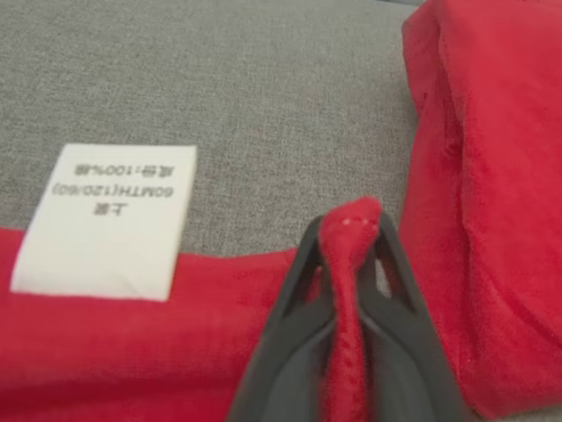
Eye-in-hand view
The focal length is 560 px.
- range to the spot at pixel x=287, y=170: 20.9 centimetres
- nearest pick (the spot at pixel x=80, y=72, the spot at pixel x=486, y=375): the spot at pixel x=486, y=375
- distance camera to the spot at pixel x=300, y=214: 19.4 centimetres
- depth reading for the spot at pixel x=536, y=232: 14.6 centimetres
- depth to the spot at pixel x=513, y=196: 14.9 centimetres
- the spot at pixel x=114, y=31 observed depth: 26.8 centimetres
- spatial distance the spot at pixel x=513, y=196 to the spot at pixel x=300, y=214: 7.3 centimetres
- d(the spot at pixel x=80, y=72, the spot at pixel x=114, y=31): 3.7 centimetres
